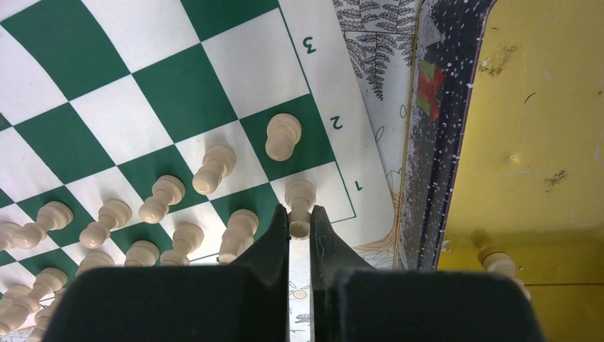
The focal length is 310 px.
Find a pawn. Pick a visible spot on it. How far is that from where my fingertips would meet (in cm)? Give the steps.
Where the fingertips would meet: pixel (303, 212), depth ≈ 14.9 cm
Pawn: pixel (169, 187), depth ≈ 16.0 cm
Ahead = object depth - fingertip depth = 16.0 - 14.9 = 1.1 cm
Right of the fingertips ≈ -7.0 cm
Down from the fingertips ≈ -1.2 cm
Straight-line distance = √(ahead² + right² + down²) = √(1.1² + (-7.0)² + (-1.2)²) = 7.2 cm
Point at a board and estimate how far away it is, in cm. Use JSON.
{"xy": [141, 83], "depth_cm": 14.1}
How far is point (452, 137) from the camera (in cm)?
9.6
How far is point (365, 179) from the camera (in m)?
0.162
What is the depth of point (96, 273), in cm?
3.3
